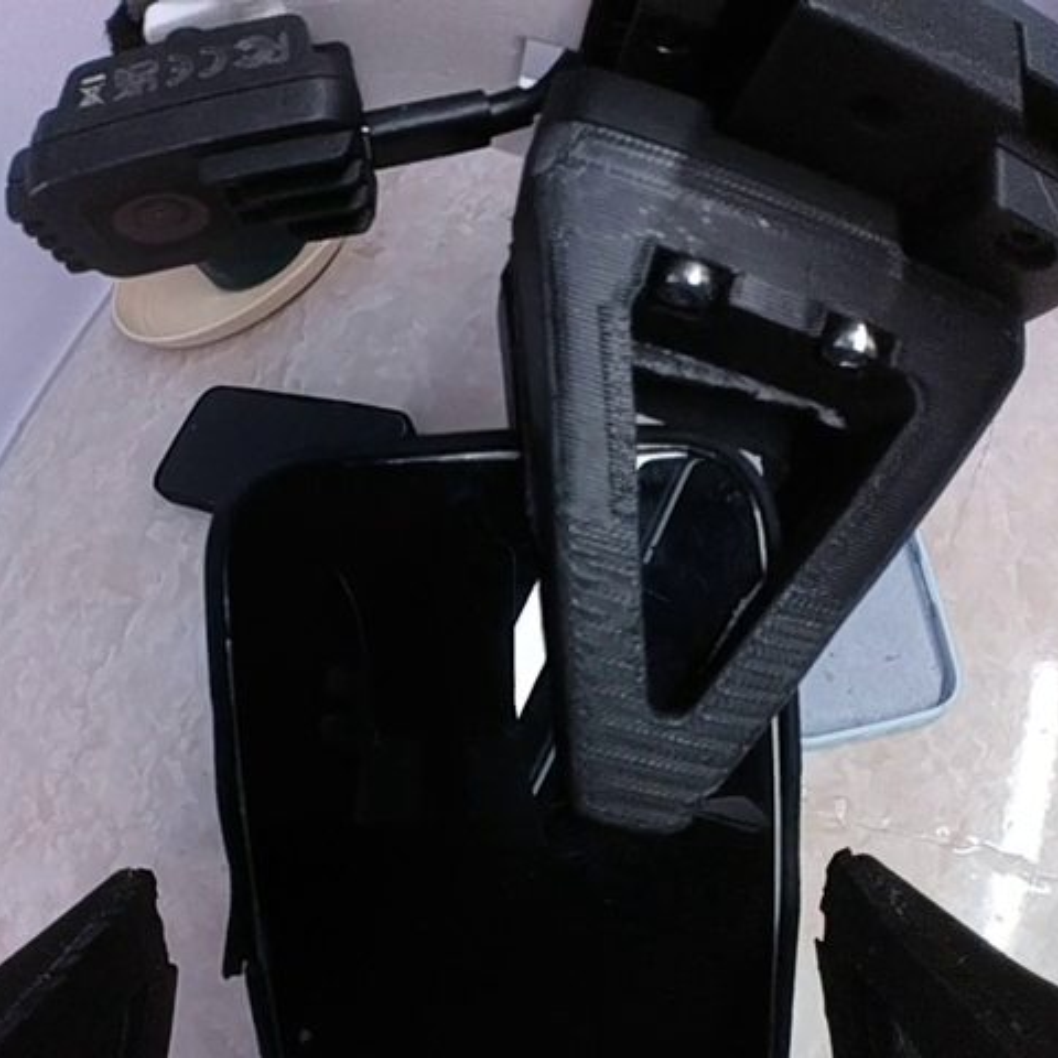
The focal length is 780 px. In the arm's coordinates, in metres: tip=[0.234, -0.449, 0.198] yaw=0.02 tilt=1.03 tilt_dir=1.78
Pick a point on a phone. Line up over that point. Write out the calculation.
Phone: at (428, 904)
Where the gripper would land: (492, 915)
Error right in the picture ≈ -0.007 m
Error up in the picture ≈ 0.001 m
Picture right, in the arm's axes = (cos(yaw), sin(yaw)) = (cos(0.02), sin(0.02)) = (1.000, 0.020)
Picture up, in the arm's axes = (-sin(yaw), cos(yaw)) = (-0.020, 1.000)
Move = error right × picture right + error up × picture up = -0.007 × (1.000, 0.020) + 0.001 × (-0.020, 1.000) = (-0.007, 0.001) m
Goal = tip + move = (0.234, -0.449) + (-0.007, 0.001) = (0.227, -0.448) m
Length of the move = √((-0.007)² + 0.001²) = 0.007 m
Lined up before the move (within 0.02 m)? 0.007 < 0.02, so yes
